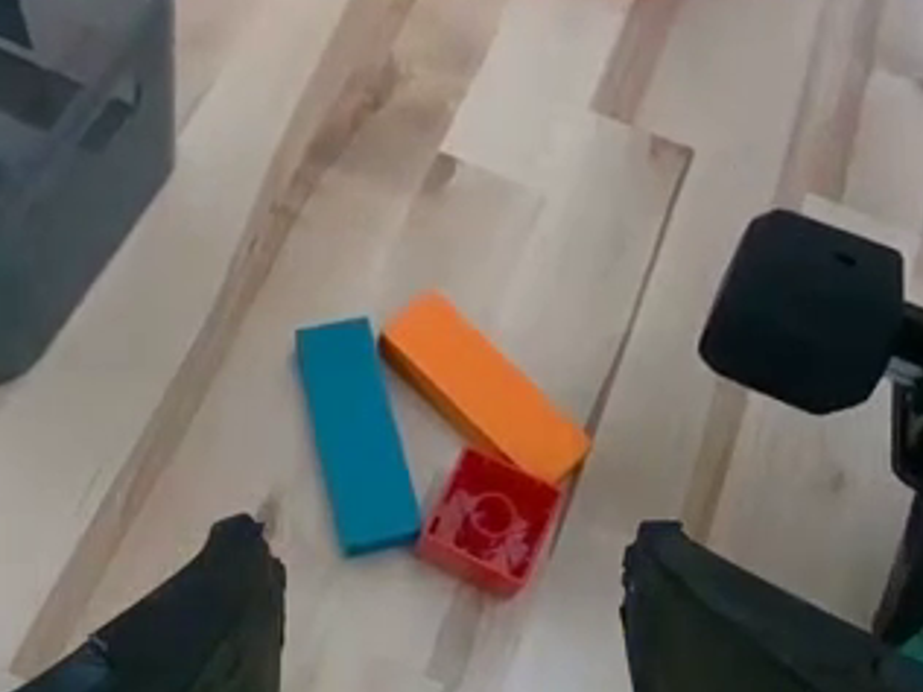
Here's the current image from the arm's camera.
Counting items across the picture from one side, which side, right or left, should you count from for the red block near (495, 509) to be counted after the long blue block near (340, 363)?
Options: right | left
left
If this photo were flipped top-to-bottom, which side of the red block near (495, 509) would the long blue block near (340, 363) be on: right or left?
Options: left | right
left
